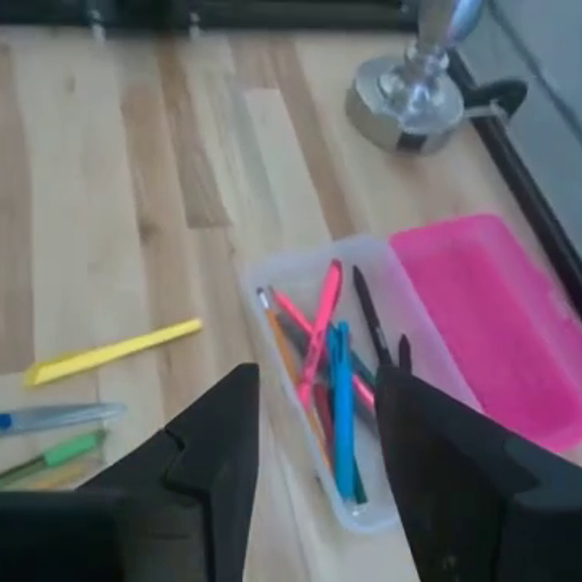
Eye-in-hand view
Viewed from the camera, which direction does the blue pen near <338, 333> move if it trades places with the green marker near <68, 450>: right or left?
Left
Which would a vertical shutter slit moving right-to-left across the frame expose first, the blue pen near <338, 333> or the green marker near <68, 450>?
The blue pen
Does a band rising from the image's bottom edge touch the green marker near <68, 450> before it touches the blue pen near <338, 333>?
Yes
